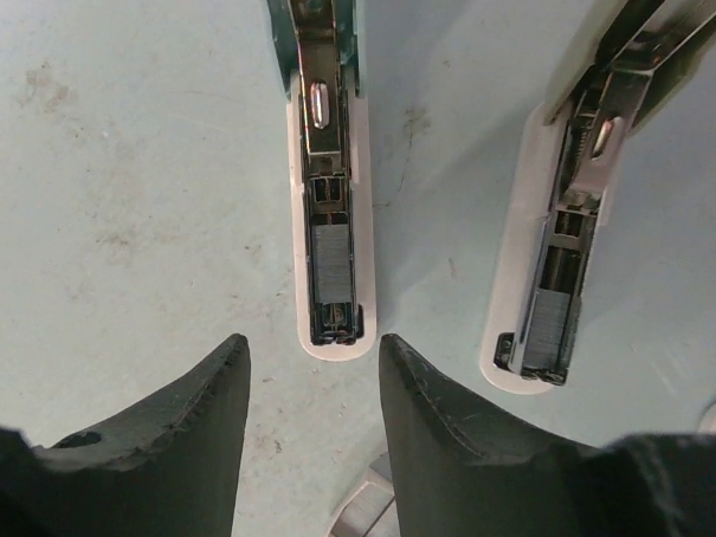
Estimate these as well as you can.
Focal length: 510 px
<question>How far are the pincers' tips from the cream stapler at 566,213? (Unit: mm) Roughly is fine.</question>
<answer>Roughly 91 mm.</answer>
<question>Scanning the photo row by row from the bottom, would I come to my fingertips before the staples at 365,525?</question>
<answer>No.</answer>
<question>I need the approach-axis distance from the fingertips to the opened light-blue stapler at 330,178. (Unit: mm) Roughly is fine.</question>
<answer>Roughly 52 mm.</answer>
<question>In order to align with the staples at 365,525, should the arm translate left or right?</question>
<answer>Right.</answer>
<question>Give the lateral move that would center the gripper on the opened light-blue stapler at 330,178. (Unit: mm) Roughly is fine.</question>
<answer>6 mm to the right.</answer>
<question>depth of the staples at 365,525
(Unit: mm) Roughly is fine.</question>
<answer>Roughly 197 mm.</answer>
